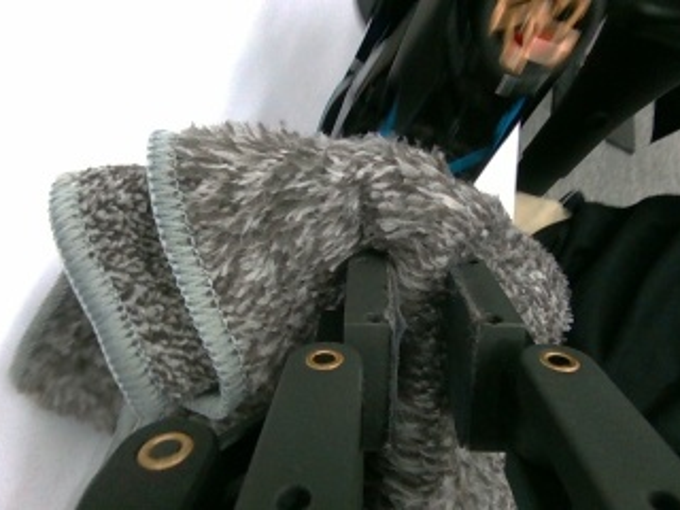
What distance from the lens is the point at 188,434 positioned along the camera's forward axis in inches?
2.35

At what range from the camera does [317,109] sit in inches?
8.46

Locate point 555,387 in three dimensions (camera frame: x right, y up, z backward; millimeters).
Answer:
(29, -18, -60)

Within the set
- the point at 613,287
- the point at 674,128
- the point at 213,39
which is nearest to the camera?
the point at 213,39

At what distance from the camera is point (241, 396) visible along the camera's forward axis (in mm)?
89

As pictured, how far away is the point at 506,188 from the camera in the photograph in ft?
0.77

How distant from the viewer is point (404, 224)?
9.3cm

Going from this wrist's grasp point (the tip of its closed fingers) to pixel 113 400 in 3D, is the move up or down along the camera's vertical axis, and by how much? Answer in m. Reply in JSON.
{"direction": "down", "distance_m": 0.033}

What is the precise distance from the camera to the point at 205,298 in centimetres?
8.6

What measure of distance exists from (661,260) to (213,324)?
0.33 metres

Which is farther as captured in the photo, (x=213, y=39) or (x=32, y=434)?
(x=213, y=39)

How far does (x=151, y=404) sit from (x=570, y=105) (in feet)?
1.51

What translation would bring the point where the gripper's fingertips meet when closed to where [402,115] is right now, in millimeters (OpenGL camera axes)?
(0, 47, -19)

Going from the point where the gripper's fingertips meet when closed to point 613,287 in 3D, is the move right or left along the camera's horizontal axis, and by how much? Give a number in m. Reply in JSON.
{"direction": "right", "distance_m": 0.170}

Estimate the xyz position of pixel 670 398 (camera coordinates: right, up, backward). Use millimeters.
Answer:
(192, -83, -253)

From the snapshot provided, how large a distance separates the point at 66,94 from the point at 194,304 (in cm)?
14.4

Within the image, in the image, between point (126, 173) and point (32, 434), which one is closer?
point (126, 173)

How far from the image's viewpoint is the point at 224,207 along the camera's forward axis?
90mm

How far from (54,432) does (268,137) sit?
0.387 feet

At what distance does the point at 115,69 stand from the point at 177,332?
15.0cm

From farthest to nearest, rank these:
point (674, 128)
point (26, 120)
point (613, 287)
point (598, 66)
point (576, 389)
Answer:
point (674, 128)
point (598, 66)
point (613, 287)
point (26, 120)
point (576, 389)

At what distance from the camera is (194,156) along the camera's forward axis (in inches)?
3.63

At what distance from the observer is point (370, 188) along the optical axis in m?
0.10

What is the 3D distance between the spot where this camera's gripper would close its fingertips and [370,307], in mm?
37

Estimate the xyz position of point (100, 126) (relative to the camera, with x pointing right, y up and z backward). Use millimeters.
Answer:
(-92, 50, -184)

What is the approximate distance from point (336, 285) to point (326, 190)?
0.02m
